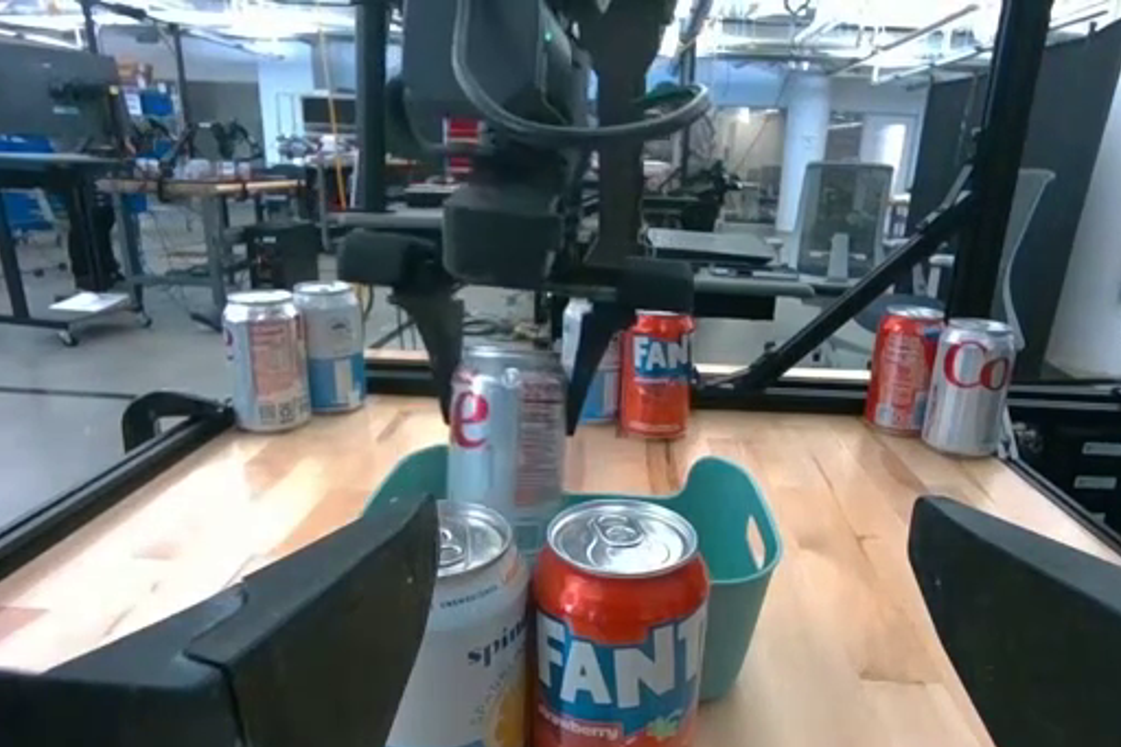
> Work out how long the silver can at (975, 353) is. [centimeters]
around 12.5 centimeters
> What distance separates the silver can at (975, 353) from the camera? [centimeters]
around 63.5 centimeters
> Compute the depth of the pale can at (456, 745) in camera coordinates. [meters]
around 0.236 meters
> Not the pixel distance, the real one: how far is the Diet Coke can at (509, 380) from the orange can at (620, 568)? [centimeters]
around 11.9 centimeters
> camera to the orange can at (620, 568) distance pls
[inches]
around 9.0 inches
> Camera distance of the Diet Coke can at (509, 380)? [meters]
around 0.317 meters
